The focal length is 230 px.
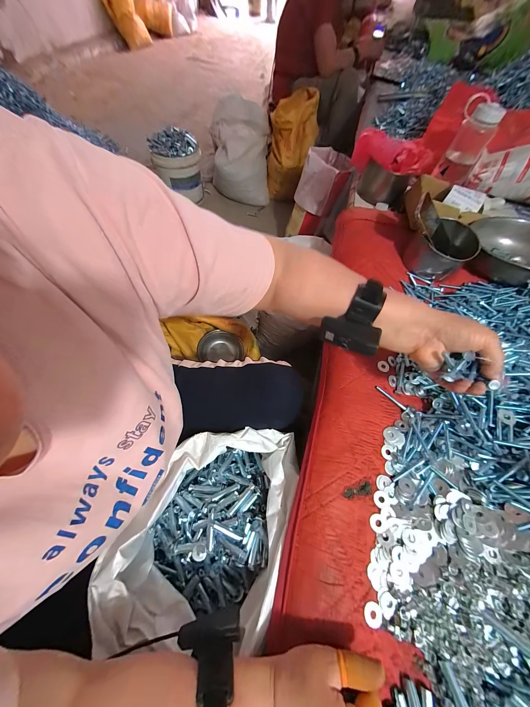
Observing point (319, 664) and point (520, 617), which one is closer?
point (319, 664)

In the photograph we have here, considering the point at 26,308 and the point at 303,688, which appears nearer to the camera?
the point at 26,308

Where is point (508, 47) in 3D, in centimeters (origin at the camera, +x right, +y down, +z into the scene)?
(130.4, -164.1, 125.5)

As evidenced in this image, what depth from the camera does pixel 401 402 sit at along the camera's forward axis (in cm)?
40.4

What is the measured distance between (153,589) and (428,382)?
54.1cm

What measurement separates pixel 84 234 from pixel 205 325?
1.814 feet

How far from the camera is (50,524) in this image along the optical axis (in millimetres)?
184

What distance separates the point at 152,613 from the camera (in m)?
0.319

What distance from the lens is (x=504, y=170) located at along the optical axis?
2.190 feet

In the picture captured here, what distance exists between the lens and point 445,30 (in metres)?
1.308

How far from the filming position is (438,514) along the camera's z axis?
317 millimetres

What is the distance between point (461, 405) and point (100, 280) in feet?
1.642

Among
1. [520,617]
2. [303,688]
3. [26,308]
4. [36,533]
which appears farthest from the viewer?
[520,617]

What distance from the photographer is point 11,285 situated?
0.474 feet

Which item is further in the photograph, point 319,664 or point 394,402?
point 394,402

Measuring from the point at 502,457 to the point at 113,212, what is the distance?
51.9 cm

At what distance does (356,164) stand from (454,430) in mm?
719

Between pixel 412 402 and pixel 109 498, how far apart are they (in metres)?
0.455

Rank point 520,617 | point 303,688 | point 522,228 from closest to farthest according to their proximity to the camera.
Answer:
point 303,688
point 520,617
point 522,228

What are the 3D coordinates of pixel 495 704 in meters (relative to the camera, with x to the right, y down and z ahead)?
(0.235, 0.358, 0.239)

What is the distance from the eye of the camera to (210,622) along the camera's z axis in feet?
0.917

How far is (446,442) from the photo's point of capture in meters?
0.361

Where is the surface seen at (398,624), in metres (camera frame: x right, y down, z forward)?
(0.156, 0.317, 0.274)
